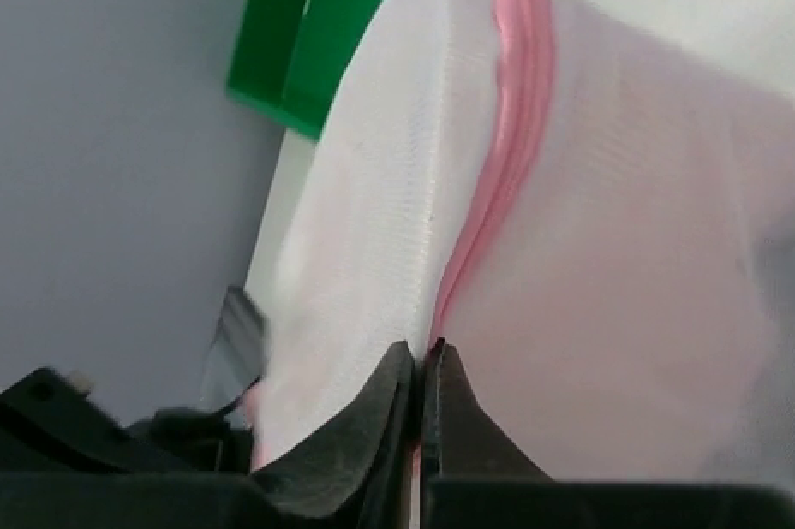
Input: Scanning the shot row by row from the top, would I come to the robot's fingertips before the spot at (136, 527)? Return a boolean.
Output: true
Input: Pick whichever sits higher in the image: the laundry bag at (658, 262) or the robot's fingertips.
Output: the laundry bag at (658, 262)
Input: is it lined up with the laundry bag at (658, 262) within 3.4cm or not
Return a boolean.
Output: false
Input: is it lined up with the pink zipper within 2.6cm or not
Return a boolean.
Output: false
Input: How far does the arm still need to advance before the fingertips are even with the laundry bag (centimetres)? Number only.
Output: 3.6
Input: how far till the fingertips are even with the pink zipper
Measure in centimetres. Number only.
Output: 6.5
